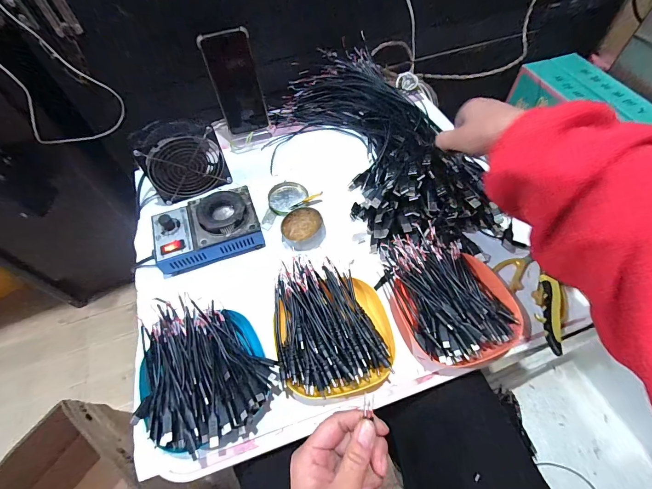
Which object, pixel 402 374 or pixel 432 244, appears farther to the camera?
pixel 432 244

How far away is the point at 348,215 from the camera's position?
0.53 metres

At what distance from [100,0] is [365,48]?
0.44 m

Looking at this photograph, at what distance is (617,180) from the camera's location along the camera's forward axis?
0.26 meters

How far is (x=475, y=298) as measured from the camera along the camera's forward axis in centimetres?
40.3

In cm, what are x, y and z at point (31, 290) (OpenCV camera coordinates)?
(-84.8, 13.2, 95.0)

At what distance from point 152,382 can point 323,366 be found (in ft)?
0.63

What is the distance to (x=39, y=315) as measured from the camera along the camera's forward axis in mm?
1006

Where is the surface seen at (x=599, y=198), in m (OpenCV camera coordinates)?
(0.224, -0.038, 0.270)

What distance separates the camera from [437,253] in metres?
0.43

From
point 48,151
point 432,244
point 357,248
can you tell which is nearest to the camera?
point 432,244

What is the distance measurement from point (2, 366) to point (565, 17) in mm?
1758

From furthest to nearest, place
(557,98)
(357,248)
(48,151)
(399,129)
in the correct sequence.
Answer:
(557,98)
(48,151)
(399,129)
(357,248)

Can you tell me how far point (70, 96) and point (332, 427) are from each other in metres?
0.68

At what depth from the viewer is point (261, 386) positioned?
360 mm

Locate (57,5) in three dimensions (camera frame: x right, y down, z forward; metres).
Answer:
(-0.376, -0.335, 0.461)

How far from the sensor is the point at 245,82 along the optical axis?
1.864 feet

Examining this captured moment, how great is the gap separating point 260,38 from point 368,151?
0.944 feet

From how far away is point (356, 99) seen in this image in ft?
2.10

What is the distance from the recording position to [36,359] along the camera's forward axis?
94.5 centimetres

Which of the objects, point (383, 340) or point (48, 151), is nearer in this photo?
point (383, 340)

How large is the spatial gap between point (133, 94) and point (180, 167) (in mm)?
186

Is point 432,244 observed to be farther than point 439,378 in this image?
Yes
